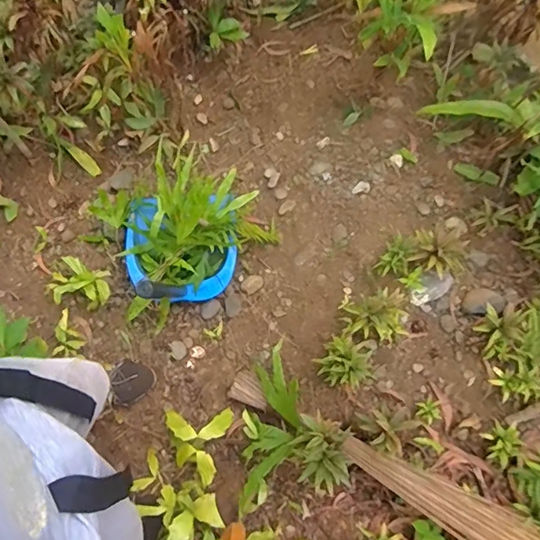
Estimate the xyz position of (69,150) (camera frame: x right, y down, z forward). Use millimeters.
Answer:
(-610, -361, 1495)

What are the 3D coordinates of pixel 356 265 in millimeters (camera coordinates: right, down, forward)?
(219, -9, 1389)

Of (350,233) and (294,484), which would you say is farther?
(350,233)

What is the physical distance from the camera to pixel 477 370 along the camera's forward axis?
1335 millimetres

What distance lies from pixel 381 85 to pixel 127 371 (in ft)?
3.50

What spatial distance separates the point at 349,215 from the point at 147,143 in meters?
0.60

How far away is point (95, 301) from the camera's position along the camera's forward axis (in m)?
1.32

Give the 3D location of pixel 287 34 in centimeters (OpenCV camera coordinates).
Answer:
(4.8, -77.4, 172.1)

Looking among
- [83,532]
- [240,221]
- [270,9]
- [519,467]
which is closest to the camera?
[83,532]

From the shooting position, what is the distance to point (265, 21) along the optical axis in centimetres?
171.0

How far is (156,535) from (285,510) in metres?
0.32

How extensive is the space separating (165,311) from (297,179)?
53.8cm

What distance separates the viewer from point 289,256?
1427 millimetres

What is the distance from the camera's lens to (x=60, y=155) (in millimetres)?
1486

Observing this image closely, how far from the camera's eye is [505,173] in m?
1.46

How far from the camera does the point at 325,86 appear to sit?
167.0 centimetres

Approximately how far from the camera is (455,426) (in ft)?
4.26

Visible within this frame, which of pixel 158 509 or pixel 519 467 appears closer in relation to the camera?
pixel 158 509

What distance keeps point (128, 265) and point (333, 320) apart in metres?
0.56

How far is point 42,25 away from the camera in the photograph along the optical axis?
120.1cm

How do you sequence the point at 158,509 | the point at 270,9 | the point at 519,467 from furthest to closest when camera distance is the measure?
the point at 270,9, the point at 519,467, the point at 158,509

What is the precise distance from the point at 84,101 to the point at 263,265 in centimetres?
73.5

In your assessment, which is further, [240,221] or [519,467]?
[240,221]
